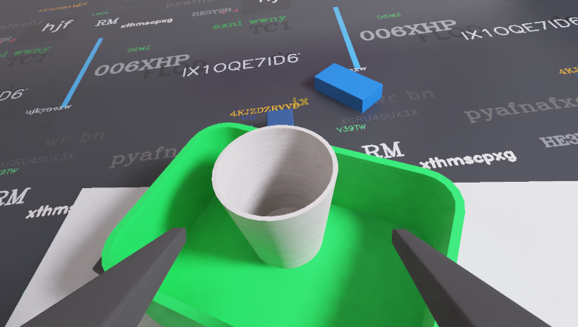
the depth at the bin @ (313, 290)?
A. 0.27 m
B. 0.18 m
A. 0.27 m
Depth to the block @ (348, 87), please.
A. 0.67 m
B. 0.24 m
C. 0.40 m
C. 0.40 m
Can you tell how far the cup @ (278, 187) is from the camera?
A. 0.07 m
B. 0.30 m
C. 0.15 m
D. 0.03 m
B. 0.30 m
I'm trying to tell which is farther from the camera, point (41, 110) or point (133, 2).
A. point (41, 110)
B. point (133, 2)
B. point (133, 2)
